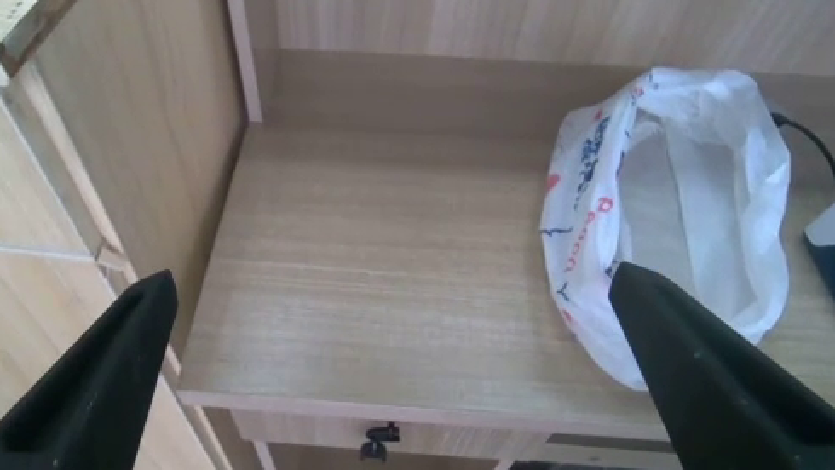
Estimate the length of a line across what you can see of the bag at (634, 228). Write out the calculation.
Physical size ≈ 18.8 cm
Opposite edges: (540, 227), (779, 230)
Size in the image = √((779 − 540)² + (230 − 227)²) = 239 px
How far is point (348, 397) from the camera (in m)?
0.43
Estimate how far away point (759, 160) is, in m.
0.50
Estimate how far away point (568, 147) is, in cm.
53.8
